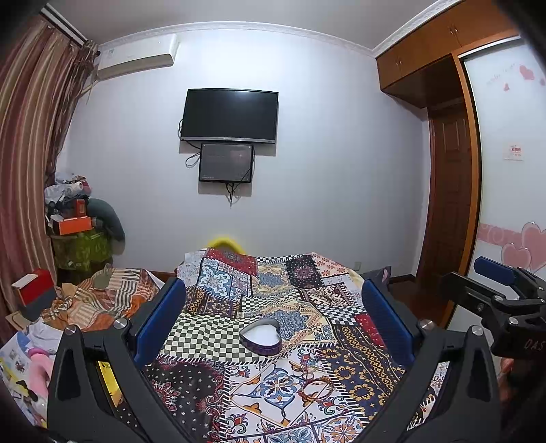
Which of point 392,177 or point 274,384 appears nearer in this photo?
point 274,384

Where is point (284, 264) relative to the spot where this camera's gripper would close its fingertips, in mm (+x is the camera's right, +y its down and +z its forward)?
(54, 191, 910)

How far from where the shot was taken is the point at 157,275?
99.2 cm

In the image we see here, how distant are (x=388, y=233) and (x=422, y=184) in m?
0.731

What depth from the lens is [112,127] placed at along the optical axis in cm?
131.8

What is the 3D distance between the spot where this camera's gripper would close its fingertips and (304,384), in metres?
0.296

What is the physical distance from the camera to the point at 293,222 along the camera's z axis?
67.43 inches

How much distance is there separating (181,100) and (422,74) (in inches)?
80.88

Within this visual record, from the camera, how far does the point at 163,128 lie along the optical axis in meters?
1.420

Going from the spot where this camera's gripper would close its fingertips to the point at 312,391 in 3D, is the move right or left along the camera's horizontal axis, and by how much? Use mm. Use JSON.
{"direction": "right", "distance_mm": 65}

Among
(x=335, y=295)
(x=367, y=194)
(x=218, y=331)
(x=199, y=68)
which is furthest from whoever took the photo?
(x=367, y=194)

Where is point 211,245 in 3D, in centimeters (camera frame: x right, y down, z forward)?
(-49.3, 20.5, 161.9)

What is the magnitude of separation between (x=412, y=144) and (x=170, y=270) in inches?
106.11

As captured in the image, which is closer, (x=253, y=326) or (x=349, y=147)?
(x=253, y=326)

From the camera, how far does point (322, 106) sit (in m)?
1.594

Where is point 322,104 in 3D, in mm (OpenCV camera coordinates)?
(425, -1002, 1591)

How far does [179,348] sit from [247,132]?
144.7 cm

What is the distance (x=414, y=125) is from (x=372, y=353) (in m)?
2.388

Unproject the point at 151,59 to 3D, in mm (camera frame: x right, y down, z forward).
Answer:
(-1061, -1394, 1184)

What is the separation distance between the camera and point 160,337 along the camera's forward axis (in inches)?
3.01

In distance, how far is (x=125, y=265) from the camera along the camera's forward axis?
1.526 metres

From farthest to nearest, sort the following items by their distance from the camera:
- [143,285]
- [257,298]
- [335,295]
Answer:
[143,285]
[335,295]
[257,298]

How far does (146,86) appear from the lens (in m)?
1.314

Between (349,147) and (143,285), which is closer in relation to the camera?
(143,285)

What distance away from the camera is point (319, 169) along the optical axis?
1677 millimetres

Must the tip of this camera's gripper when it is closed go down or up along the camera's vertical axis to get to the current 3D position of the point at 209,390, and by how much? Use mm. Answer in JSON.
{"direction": "down", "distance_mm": 278}

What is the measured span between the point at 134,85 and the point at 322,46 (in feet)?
5.929
